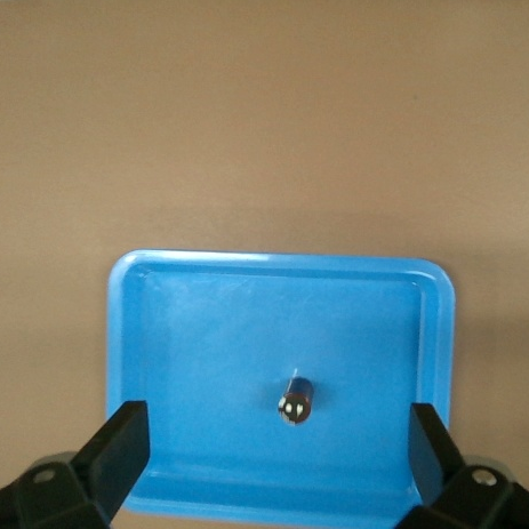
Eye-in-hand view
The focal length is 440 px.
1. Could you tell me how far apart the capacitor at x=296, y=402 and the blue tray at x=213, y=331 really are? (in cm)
12
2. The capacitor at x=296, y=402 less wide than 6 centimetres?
yes
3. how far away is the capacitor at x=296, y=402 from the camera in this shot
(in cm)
41
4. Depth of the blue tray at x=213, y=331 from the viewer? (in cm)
46
